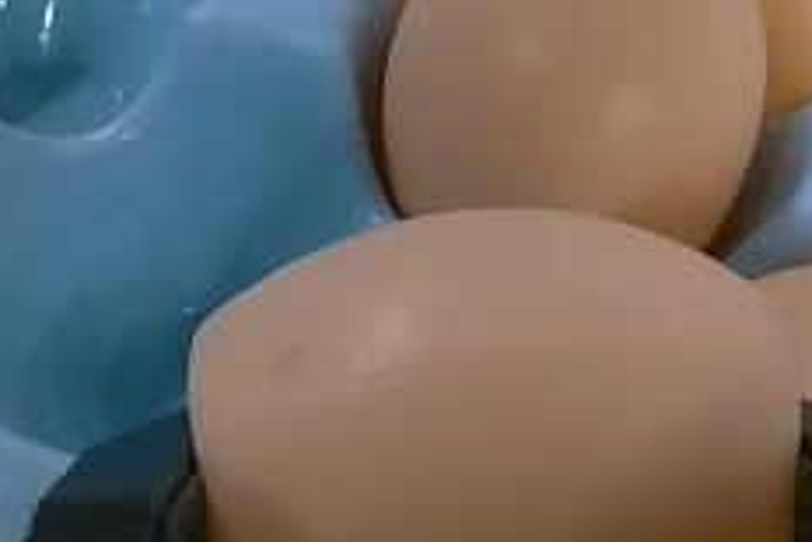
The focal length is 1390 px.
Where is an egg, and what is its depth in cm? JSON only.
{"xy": [495, 431], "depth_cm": 7.9}
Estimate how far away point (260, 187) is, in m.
0.15
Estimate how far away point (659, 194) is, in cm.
13.5
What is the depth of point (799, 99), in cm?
15.5
